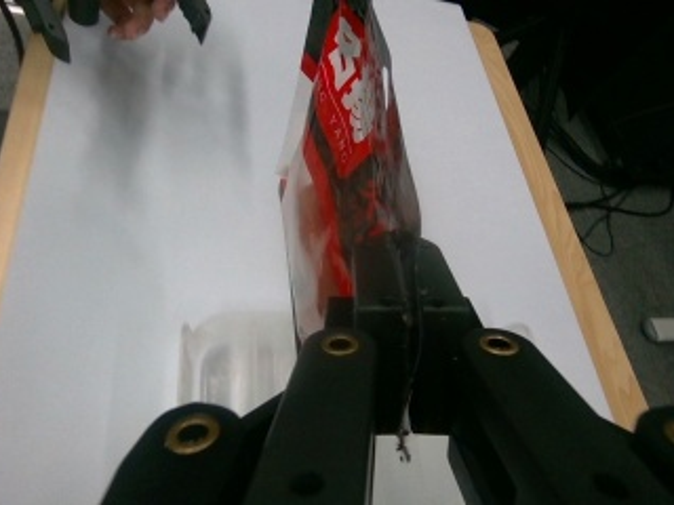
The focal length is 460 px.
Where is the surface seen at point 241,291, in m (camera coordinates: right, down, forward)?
(-0.077, 0.031, 0.372)

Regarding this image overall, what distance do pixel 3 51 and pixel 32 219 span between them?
116.0cm

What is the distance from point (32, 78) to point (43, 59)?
0.026 meters

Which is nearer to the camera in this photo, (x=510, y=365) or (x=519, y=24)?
(x=510, y=365)

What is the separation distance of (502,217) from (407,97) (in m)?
0.182

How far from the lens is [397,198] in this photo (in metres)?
0.094

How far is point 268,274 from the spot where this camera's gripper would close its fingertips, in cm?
28.2

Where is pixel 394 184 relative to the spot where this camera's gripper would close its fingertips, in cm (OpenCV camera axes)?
(0.1, -2.1, -1.8)

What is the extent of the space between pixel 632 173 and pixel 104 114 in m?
1.780

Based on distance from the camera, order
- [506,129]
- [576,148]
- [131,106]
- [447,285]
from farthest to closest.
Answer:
1. [576,148]
2. [506,129]
3. [131,106]
4. [447,285]

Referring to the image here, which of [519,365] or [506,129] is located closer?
[519,365]

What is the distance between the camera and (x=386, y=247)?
0.097 meters

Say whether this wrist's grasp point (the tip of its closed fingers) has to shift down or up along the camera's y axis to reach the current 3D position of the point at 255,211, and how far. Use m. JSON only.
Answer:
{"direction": "up", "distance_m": 0.043}

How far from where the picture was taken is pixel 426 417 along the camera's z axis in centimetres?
8.2

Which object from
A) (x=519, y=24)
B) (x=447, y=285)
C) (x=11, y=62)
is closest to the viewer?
(x=447, y=285)

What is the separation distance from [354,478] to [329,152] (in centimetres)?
8.4

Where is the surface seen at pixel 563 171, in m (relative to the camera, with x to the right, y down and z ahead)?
(0.821, -0.294, 1.636)

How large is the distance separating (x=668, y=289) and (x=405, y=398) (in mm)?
1800

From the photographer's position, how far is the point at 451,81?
1.927 feet

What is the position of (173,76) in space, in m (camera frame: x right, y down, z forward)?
(-0.162, -0.175, 0.458)

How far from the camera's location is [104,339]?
32.6cm

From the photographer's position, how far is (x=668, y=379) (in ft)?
4.327

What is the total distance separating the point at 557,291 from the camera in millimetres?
470

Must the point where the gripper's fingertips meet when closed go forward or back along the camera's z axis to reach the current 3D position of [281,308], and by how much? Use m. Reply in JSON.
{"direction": "forward", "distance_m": 0.262}

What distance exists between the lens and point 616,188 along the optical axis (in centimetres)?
167.8

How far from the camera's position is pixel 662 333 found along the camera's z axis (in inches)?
52.27
